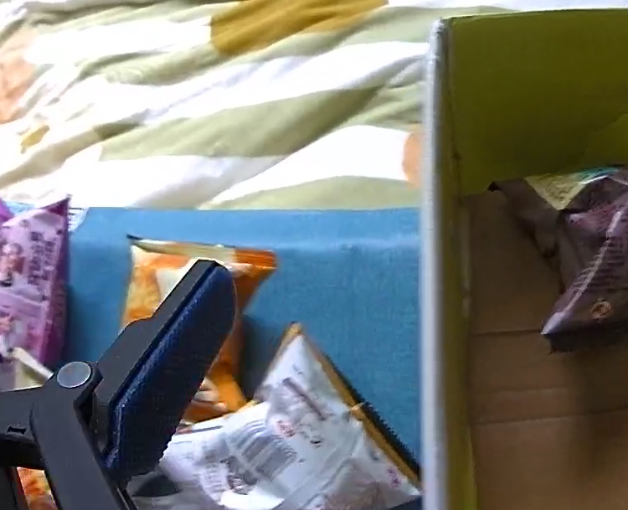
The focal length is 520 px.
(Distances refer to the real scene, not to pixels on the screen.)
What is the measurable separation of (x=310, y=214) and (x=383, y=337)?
102mm

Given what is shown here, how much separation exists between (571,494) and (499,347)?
93mm

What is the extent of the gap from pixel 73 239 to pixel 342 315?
214 mm

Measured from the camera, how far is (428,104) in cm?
19.2

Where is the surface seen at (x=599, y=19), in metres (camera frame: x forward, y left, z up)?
(0.199, -0.135, 0.110)

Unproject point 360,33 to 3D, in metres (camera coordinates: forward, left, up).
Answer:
(0.580, -0.050, 0.266)

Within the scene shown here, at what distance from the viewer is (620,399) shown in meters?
0.24

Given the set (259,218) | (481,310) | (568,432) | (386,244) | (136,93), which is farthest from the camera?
(136,93)

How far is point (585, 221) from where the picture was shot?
20.6 centimetres

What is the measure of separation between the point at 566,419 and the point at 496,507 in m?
0.06

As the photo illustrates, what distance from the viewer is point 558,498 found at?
0.746 ft

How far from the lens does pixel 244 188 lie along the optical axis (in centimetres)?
54.5

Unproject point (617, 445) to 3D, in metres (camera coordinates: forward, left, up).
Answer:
(0.229, -0.149, -0.112)

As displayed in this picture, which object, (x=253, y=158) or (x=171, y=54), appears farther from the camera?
(x=171, y=54)

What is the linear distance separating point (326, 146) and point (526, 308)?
32.0cm

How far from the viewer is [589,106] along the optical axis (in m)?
0.25

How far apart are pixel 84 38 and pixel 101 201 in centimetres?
32.8

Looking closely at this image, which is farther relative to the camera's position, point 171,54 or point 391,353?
point 171,54

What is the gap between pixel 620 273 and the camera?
0.653 ft

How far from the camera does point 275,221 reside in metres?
0.35

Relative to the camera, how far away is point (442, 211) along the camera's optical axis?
19.7cm

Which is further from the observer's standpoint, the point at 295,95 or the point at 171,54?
the point at 171,54

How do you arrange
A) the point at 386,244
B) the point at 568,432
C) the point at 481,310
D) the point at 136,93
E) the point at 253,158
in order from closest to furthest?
the point at 568,432
the point at 481,310
the point at 386,244
the point at 253,158
the point at 136,93
